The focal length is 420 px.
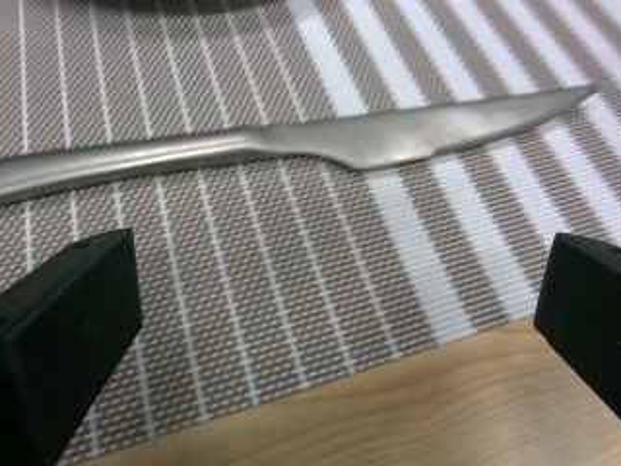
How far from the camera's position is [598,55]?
0.173 meters

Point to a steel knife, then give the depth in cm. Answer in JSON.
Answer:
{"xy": [239, 148], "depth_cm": 13.0}

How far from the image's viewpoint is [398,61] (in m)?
0.162

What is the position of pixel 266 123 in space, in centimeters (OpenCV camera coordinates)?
(-1.5, -3.7, 14.2)

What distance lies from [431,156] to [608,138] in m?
0.069

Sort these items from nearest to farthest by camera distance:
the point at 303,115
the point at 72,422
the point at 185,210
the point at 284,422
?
1. the point at 72,422
2. the point at 284,422
3. the point at 185,210
4. the point at 303,115

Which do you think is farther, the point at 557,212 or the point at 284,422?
the point at 557,212

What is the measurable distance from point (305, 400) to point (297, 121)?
89mm

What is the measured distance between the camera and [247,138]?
0.131 m

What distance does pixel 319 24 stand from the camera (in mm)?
167

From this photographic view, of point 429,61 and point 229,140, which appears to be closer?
point 229,140

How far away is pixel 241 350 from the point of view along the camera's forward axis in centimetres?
10.8

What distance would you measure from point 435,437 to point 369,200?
0.068 metres

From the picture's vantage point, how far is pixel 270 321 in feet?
0.368

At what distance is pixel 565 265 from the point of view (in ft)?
0.272

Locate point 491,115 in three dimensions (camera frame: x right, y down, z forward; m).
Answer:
(0.062, -0.040, 0.145)

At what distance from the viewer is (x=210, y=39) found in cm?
15.8

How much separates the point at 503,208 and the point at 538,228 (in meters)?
0.012

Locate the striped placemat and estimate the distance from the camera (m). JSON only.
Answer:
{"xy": [295, 282], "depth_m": 0.118}
